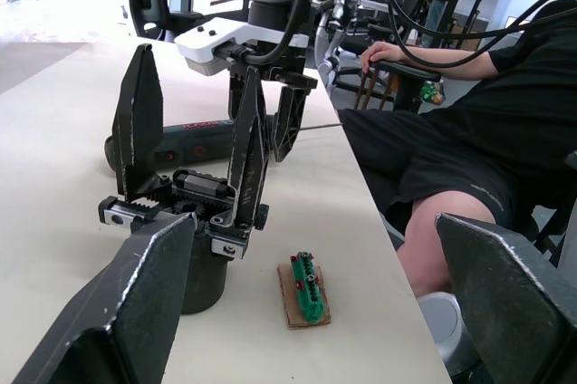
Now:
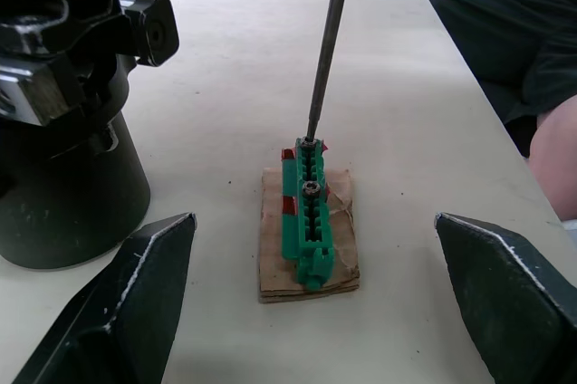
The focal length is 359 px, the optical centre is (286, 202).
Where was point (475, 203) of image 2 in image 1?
[379, 284]
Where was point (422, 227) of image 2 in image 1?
[356, 296]
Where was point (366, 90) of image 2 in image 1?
[323, 217]
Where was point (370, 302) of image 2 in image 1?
[336, 329]
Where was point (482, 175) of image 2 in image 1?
[382, 270]
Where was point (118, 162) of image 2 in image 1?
[225, 262]
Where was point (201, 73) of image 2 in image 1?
hidden
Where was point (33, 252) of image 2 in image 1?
[182, 305]
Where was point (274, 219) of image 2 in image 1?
[290, 291]
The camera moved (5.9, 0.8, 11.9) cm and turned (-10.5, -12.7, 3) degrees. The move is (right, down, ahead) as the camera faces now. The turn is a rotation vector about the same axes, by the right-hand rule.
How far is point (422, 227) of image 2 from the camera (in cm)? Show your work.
Match in image 1: (356, 296)
Lens distortion: small
Without the rotation = (356, 296) rotated by (10.5, 12.7, -3) degrees = (444, 226)
Parallax in x = 444 - 422 = 22 px
Pixels from centre = 444 - 286 = 158 px
Depth = (focal length · move right - pixels from centre · move ahead) / parallax = (359 · 5.9 - 158 · 11.9) / 22 = (2118.1 - 1880.2) / 22 = 237.9 / 22 = 10.8 cm
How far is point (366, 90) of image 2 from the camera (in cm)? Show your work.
Match in image 1: (323, 217)
Lens distortion: small
Without the rotation = (323, 217) rotated by (10.5, 12.7, -3) degrees = (407, 145)
Parallax in y = 145 - 90 = 55 px
Pixels from centre = 145 - 202 = -57 px
Depth = (focal length · move down - pixels from centre · move ahead) / parallax = (359 · 0.8 - (-57) · 11.9) / 55 = (287.2 - (-678.3)) / 55 = 965.5 / 55 = 17.6 cm
